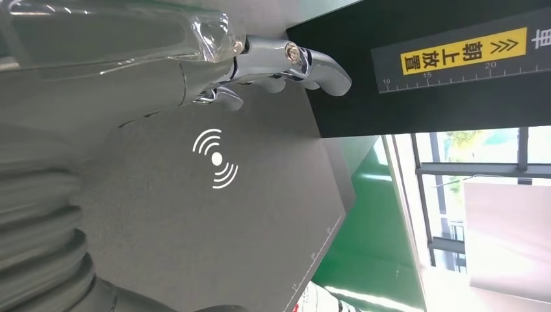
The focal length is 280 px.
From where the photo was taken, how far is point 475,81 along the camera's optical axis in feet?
0.674

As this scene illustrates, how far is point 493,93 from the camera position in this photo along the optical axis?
0.203 m

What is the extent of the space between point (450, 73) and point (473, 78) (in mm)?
16

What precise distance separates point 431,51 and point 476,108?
0.057 m

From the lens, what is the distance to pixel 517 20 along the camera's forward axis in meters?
0.176

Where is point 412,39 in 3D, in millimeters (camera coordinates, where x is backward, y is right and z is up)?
(-215, 105, 89)

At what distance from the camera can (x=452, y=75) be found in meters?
0.212

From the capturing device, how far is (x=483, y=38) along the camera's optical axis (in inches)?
7.48

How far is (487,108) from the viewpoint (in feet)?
0.688

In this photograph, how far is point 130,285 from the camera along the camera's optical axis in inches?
5.99

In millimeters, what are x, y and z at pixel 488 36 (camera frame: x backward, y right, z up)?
(-188, 144, 79)

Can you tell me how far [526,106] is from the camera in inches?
7.70

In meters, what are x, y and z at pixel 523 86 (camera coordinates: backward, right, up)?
(-0.191, 0.170, 0.047)

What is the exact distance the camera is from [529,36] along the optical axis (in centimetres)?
17.7
